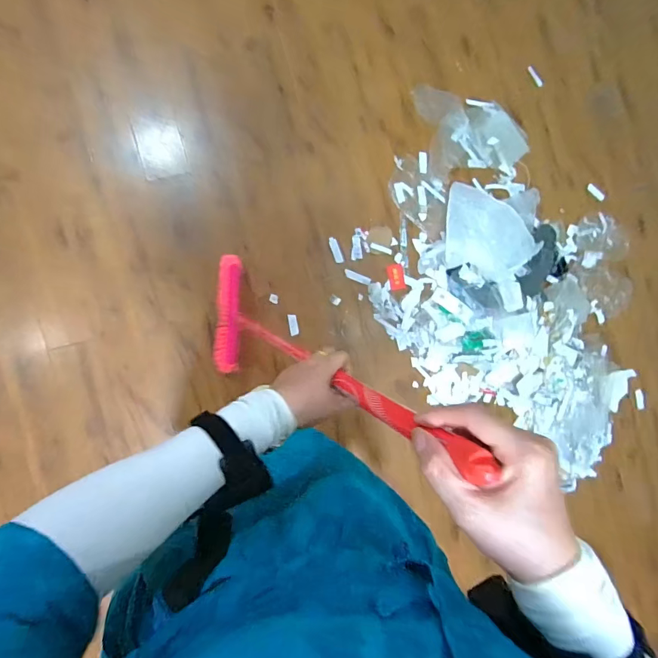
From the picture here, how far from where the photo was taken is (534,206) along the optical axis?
136.6 cm

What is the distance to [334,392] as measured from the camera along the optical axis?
1.455 ft

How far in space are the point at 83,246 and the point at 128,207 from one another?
169 mm

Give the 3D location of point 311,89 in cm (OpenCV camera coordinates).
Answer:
(-5.7, -77.8, 134.5)

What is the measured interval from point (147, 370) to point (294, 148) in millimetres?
840

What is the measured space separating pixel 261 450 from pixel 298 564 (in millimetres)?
116

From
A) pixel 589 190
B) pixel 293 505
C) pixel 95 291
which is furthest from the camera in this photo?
pixel 589 190

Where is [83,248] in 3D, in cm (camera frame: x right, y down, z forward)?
(-70.7, -23.1, 119.2)

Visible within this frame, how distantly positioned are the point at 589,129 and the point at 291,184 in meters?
1.084

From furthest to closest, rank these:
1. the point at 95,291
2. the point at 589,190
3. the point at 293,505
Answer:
the point at 589,190, the point at 95,291, the point at 293,505

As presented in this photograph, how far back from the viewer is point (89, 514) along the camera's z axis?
297 mm

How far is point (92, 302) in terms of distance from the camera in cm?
120.7

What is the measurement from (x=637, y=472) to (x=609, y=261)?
751 mm

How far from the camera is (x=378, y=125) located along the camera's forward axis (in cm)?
137.8

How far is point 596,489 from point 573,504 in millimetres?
93

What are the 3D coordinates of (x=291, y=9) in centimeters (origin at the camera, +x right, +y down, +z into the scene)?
(-12.1, -104.0, 134.9)

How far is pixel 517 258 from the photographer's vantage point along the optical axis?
1.320 metres

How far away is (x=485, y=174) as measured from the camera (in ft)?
4.693

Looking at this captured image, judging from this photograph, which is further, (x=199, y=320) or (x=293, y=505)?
(x=199, y=320)

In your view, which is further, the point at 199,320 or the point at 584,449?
the point at 584,449

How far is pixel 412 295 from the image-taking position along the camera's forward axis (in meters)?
1.374

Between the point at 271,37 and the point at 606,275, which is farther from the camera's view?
the point at 606,275

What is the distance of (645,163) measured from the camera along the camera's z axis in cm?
150.5
